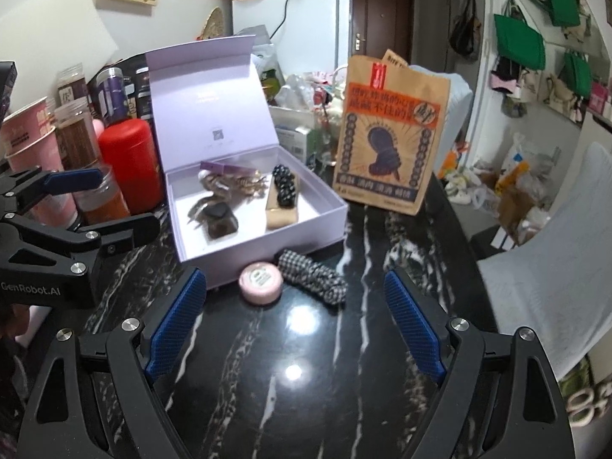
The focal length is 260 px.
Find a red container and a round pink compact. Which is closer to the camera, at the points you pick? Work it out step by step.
Red container: at (127, 145), depth ~ 34.8 cm
Round pink compact: at (261, 278), depth ~ 29.0 cm
Compare the depths: 29.0 < 34.8
Closer to the camera: round pink compact
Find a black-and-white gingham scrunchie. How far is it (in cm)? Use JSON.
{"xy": [299, 270], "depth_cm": 29.8}
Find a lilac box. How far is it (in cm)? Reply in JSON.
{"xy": [210, 107], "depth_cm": 45.9}
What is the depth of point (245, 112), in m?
0.48
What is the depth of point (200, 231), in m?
0.38
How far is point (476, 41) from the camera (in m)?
1.43
